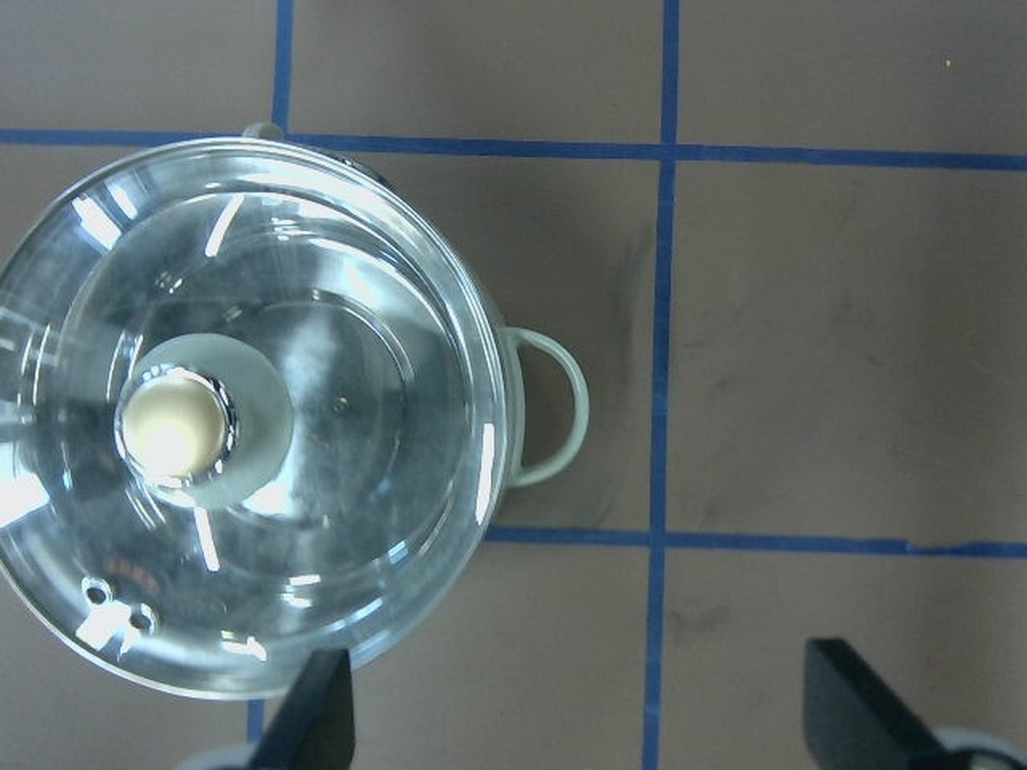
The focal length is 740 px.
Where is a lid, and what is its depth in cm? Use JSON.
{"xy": [254, 397], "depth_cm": 28.0}
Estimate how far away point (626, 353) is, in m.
0.456
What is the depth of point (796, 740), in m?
0.452
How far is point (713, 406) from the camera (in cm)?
45.5
